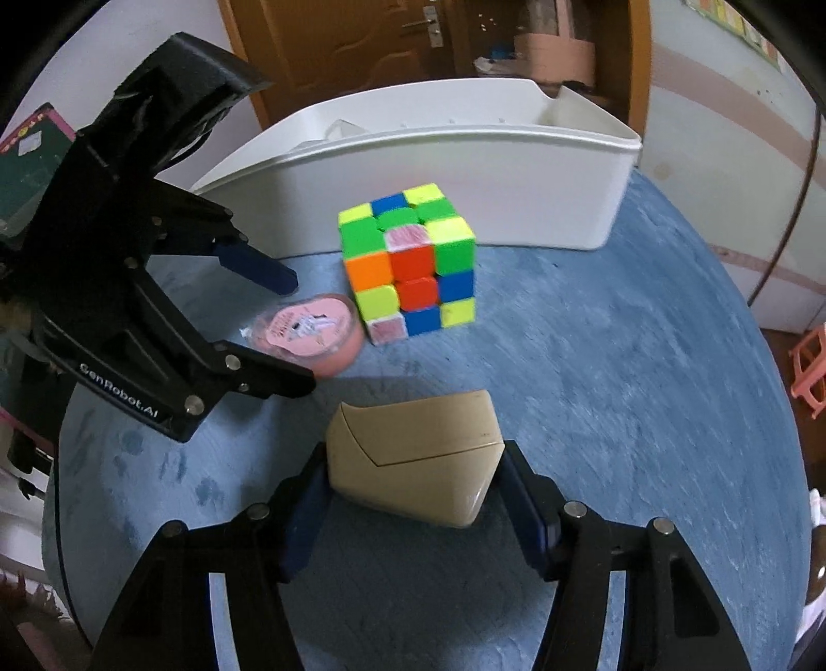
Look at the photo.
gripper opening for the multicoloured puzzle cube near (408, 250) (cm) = 5.3
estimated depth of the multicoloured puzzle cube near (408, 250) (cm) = 11.9
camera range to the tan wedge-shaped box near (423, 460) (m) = 0.093
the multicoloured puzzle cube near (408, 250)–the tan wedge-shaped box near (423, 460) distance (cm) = 7.8
